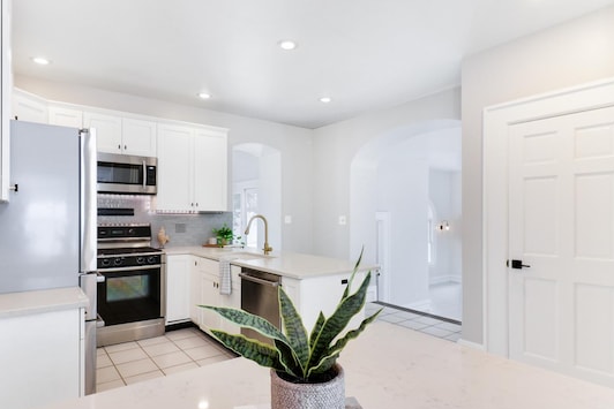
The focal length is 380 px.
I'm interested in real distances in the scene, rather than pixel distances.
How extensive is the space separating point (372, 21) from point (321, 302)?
6.70ft

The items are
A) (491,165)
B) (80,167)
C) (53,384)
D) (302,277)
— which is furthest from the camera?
(491,165)

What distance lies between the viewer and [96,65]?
3.33 meters

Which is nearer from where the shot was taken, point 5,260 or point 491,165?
point 5,260

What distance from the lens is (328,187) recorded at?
5.59 m

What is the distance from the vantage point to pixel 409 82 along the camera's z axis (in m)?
3.91

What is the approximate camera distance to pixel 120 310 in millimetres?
3540

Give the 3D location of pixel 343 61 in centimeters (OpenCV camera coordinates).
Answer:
(31, -126, 339)

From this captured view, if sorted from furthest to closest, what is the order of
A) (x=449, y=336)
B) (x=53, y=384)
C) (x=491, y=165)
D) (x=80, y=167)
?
(x=449, y=336) → (x=491, y=165) → (x=80, y=167) → (x=53, y=384)

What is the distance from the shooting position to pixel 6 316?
157 centimetres

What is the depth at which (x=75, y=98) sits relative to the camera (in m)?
3.81

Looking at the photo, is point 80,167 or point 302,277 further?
point 302,277

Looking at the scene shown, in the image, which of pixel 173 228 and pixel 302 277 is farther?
pixel 173 228

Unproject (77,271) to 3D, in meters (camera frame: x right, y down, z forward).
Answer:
(-1.31, 0.38, 2.07)

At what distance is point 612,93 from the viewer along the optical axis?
259 centimetres

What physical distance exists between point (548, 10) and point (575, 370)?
2450 mm

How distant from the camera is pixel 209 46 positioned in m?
3.05

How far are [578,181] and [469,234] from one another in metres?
0.86

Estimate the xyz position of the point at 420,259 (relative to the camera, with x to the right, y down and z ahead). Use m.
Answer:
(2.05, 1.02, 6.93)

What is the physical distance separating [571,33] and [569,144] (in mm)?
773

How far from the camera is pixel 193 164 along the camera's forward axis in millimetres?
4366

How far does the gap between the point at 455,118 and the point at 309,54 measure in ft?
5.80

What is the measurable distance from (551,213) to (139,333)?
377 cm
